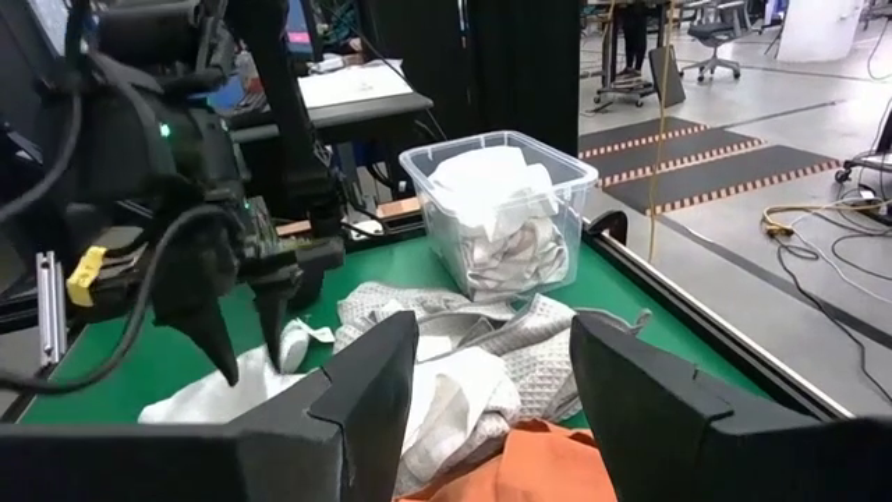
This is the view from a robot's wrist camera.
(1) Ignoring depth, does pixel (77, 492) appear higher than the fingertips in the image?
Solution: no
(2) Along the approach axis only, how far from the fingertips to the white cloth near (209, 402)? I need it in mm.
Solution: 249 mm
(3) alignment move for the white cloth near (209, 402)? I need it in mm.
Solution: 240 mm to the left, 225 mm down
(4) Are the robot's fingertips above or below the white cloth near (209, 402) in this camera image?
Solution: above
